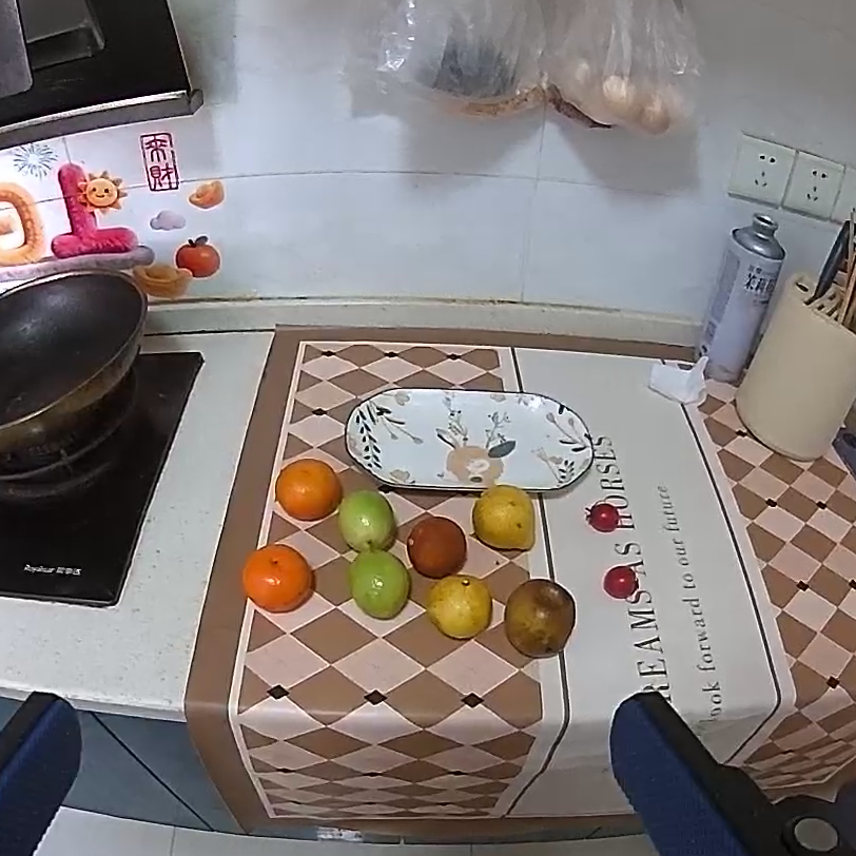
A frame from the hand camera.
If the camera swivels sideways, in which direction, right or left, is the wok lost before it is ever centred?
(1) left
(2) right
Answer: (2)
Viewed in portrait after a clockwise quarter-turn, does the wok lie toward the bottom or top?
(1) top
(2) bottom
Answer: (1)
